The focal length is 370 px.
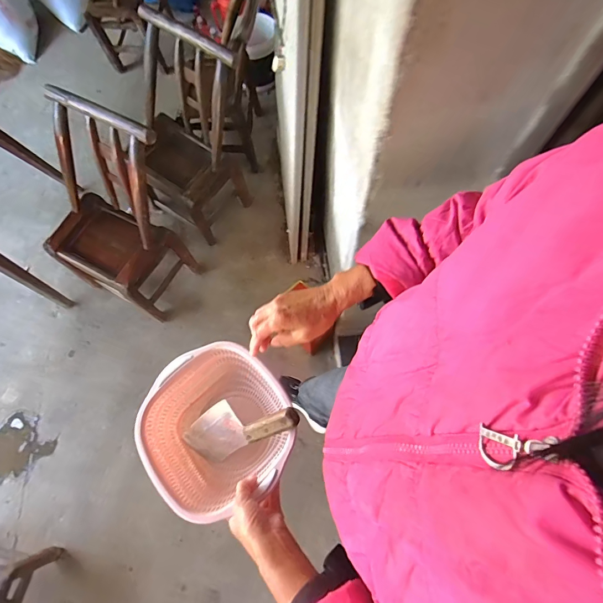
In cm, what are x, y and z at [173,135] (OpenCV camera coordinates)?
(-55.2, -71.9, 160.1)

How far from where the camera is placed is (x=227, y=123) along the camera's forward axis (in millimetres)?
1700

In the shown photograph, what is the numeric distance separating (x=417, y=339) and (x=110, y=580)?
1.613 metres

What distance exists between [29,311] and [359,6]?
73.19 inches

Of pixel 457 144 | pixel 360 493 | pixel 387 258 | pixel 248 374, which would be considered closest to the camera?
pixel 360 493

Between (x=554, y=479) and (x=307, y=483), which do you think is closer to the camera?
(x=554, y=479)

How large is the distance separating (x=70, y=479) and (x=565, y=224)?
70.68 inches

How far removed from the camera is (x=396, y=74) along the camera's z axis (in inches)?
17.22

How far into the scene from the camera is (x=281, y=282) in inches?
69.14

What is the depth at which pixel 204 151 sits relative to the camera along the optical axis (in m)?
1.620

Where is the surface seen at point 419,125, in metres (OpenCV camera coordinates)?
(0.166, -0.247, 0.519)

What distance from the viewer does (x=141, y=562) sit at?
4.424ft

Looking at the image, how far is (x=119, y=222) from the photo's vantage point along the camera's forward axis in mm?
1485

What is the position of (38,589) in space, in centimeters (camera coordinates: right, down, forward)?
(-93.5, 102.4, 131.5)

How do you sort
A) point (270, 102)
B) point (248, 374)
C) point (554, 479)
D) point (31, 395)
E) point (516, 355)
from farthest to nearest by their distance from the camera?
1. point (270, 102)
2. point (31, 395)
3. point (248, 374)
4. point (516, 355)
5. point (554, 479)

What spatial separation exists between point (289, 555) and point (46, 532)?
56.78 inches

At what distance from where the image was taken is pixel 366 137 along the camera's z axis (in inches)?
24.01

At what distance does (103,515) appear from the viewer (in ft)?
4.608

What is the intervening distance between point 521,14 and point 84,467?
71.50 inches

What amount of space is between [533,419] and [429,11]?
0.395 m

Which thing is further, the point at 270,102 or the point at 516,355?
the point at 270,102

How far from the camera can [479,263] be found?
251 mm

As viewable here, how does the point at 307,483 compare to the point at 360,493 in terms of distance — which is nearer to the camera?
the point at 360,493
